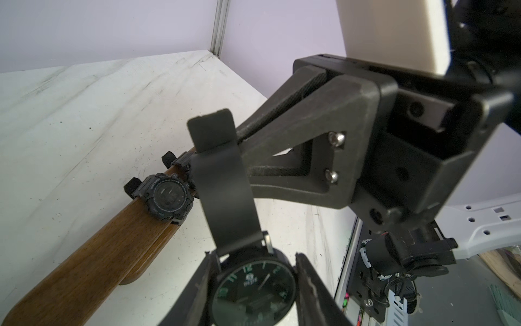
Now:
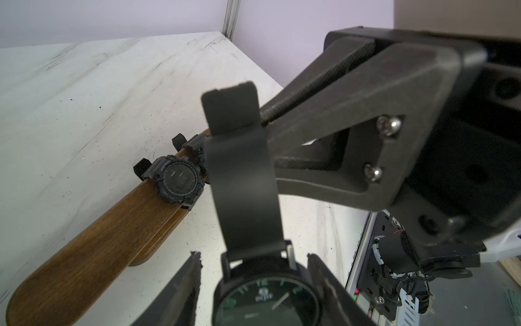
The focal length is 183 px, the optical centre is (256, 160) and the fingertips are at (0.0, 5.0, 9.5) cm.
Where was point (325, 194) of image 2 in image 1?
[295, 196]
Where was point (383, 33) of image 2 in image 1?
[334, 64]
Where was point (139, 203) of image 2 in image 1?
[129, 221]
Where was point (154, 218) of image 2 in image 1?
[144, 235]
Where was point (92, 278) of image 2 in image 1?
[84, 298]
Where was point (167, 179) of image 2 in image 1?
[157, 197]
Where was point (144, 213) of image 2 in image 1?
[135, 231]
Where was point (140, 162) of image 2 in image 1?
[130, 181]
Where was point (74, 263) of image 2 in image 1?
[65, 284]
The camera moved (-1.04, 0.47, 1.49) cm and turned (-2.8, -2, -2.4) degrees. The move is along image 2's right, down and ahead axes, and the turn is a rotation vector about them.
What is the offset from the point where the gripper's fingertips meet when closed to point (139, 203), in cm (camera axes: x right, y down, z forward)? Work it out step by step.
Match in image 1: (129, 221)
Lens distortion: small
Corrected for the turn = (129, 221) rotated by (2.8, 2, 2.4) degrees = (138, 205)
Shift in y = 205 − 203 = 2 px, too small to triangulate
Estimated depth ≈ 19.3 cm
Right of the camera ≈ -12.3 cm
Down from the camera ≈ 4.2 cm
Offset = (right, down, depth) − fingertips = (-12.3, 4.2, 19.3) − (0.0, 5.0, 9.5) = (-12.3, -0.8, 9.8) cm
If I closed now, would that point be between the fingertips? no
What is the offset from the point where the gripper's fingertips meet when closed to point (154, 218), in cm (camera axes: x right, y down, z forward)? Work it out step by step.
Match in image 1: (144, 235)
Lens distortion: small
Corrected for the turn = (144, 235) rotated by (2.8, 2, 2.4) degrees = (152, 219)
Shift in x = 152 − 154 = -2 px, too small to triangulate
Estimated depth ≈ 19.5 cm
Right of the camera ≈ -10.8 cm
Down from the camera ≈ 5.7 cm
Offset = (right, down, depth) − fingertips = (-10.8, 5.7, 19.5) − (0.0, 5.0, 9.5) = (-10.8, 0.7, 10.0) cm
If I closed now, would that point be between the fingertips? no
